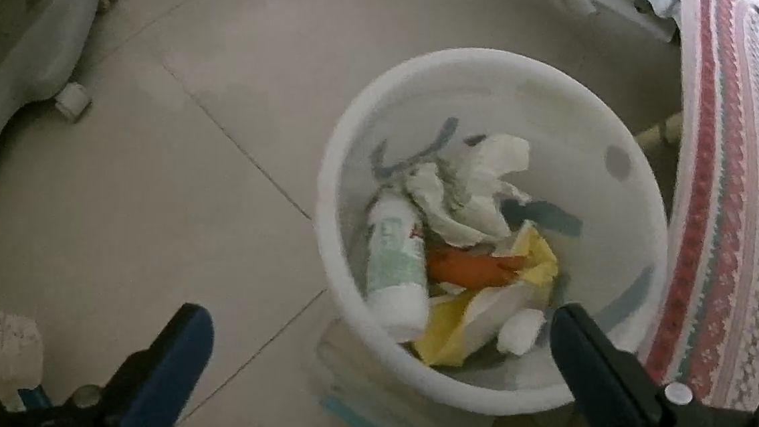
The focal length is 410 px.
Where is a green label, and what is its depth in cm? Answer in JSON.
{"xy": [392, 262], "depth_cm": 24.8}
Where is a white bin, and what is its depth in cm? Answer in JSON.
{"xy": [340, 158], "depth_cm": 17.7}
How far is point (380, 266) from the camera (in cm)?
24.9
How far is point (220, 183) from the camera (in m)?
0.502
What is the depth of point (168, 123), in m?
0.536
